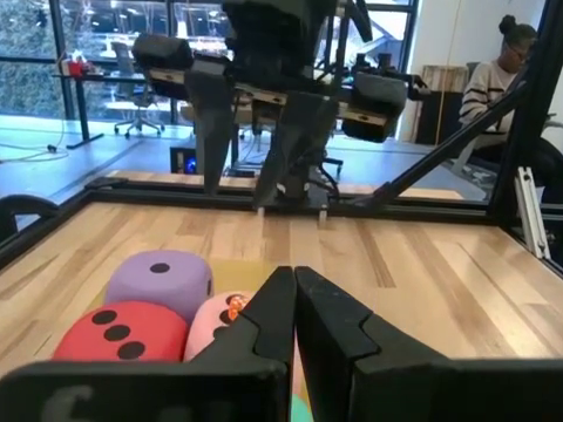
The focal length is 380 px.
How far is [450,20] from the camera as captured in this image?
3785mm

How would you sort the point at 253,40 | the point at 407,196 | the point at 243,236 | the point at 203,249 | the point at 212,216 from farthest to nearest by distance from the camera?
the point at 407,196
the point at 212,216
the point at 243,236
the point at 203,249
the point at 253,40

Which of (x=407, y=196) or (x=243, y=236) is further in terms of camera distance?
(x=407, y=196)

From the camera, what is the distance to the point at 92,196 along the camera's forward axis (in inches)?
26.21

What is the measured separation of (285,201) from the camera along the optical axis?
0.67m

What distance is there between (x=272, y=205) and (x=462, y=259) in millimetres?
307

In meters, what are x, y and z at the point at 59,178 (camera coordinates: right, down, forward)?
(-1.908, -0.276, 3.156)

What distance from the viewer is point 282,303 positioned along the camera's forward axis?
8.0 cm

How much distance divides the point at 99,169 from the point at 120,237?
3249 millimetres

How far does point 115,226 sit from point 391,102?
48.2cm

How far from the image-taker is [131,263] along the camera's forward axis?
0.33 m

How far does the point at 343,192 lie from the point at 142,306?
511 millimetres

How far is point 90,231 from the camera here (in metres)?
0.56

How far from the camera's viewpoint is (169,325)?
264 millimetres

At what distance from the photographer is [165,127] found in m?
4.53

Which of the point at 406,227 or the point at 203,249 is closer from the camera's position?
the point at 203,249

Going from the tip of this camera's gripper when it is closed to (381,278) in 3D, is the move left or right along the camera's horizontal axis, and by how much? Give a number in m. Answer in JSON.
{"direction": "right", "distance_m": 0.124}

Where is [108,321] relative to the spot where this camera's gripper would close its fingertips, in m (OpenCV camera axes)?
(-0.125, 0.057, 0.147)

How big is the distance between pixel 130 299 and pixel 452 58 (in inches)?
171.29

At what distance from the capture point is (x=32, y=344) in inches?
13.48

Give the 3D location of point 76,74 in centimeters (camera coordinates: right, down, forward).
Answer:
(-212.9, -142.0, 383.6)

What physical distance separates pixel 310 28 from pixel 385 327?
212 millimetres

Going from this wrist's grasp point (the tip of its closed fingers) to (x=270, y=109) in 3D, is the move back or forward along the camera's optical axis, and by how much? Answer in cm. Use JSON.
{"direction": "forward", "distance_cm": 16.5}

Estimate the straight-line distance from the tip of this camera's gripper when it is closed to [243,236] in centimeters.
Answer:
47.7

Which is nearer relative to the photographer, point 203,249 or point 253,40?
point 253,40

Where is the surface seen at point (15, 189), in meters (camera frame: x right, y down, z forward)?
(-2.115, -0.172, 2.902)

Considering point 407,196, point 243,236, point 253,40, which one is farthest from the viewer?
point 407,196
